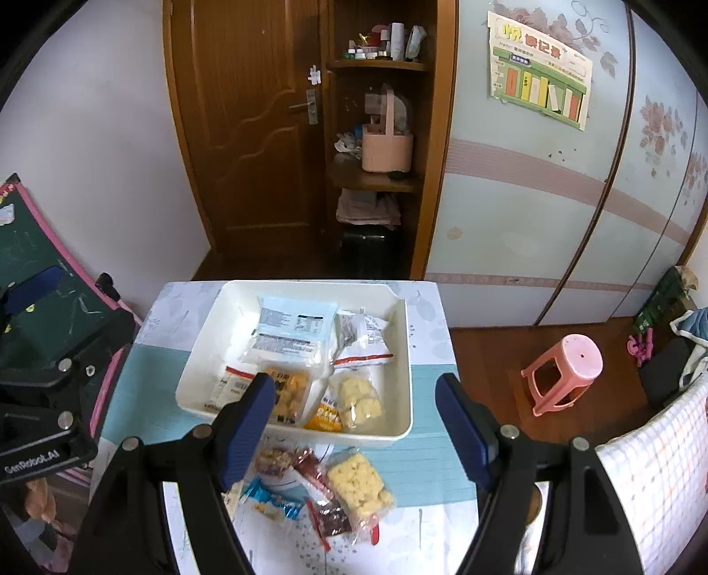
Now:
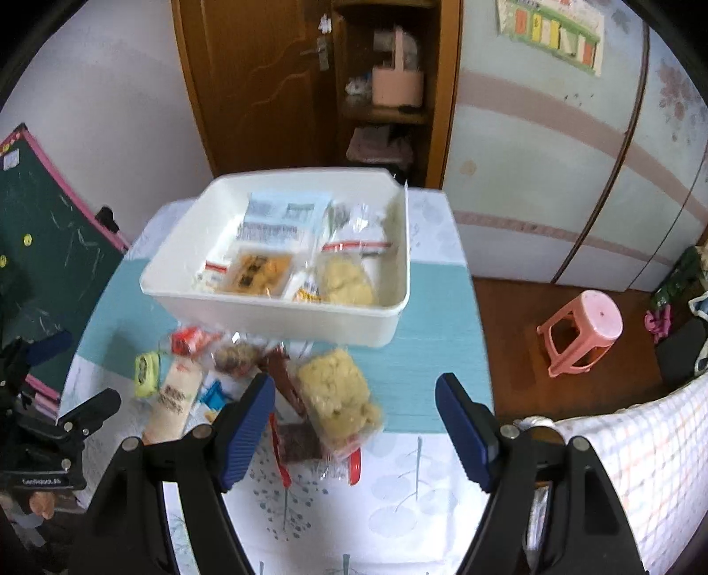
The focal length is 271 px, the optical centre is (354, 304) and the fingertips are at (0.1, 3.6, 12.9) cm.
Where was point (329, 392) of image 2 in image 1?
[354, 488]
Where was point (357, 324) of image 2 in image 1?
[371, 442]
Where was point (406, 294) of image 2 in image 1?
[410, 423]
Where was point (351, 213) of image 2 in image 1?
[358, 330]
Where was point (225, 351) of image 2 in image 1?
[265, 458]
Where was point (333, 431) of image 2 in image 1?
[359, 514]
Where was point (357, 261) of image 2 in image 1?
[366, 378]
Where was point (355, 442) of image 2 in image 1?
[374, 518]
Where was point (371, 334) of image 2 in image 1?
[383, 444]
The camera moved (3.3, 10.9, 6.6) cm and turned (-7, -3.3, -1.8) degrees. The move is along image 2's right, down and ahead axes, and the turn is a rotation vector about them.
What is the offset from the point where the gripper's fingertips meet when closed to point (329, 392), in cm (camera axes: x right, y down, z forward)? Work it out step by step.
In image 1: (354, 488)
Lens distortion: too large to triangulate
Estimated depth ≈ 23.0 cm
Right of the camera ≈ -2.3 cm
Down from the camera ≈ 7.8 cm
Offset = (right, down, depth) − fingertips = (-2.3, 7.8, 23.0) − (0.1, 3.6, 12.9) = (-2.4, 4.2, 10.1) cm
Between the fingers? no
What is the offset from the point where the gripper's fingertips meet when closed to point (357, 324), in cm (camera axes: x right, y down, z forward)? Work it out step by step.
In image 1: (371, 442)
Lens distortion: too large to triangulate
Estimated depth ≈ 24.2 cm
Right of the camera = (x − centre x) × depth / focal length = (357 − 354) × 24.2 / 271 = 0.3 cm
Down from the camera = (y − centre y) × depth / focal length = (324 − 304) × 24.2 / 271 = 1.8 cm
Offset = (right, down, depth) − fingertips = (0.3, 1.8, 24.2) − (0.1, 3.6, 12.9) = (0.2, -1.8, 11.3) cm
Between the fingers? no
